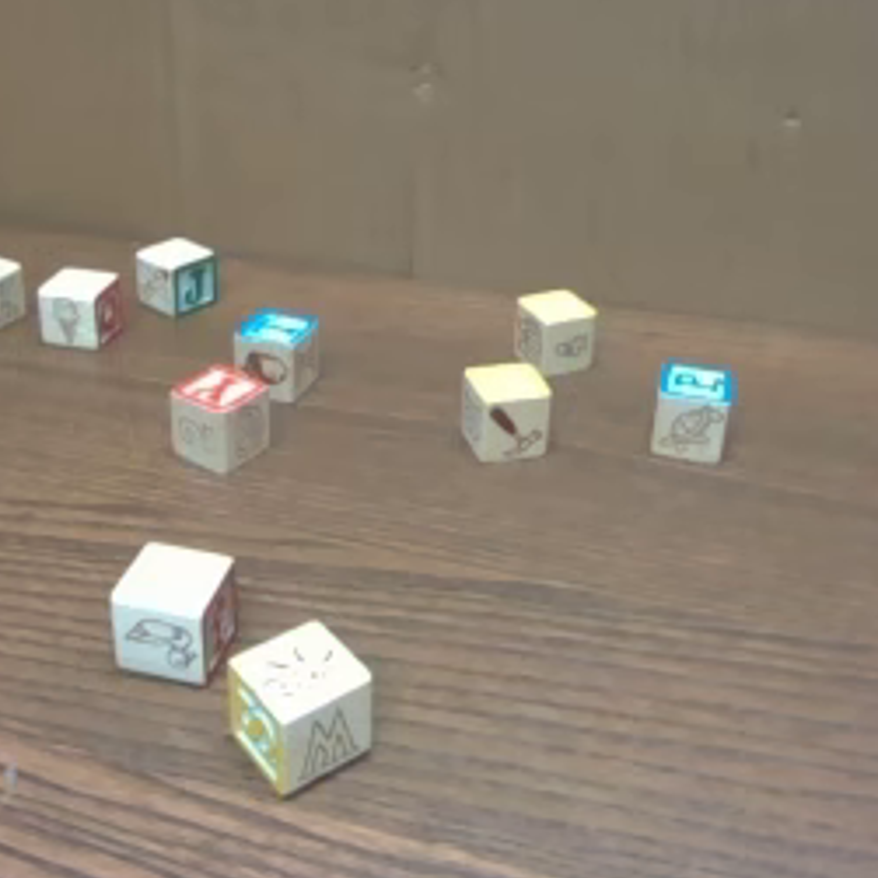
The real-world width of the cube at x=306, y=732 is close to 0.04 meters.
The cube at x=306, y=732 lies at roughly 0.31 meters from the camera.
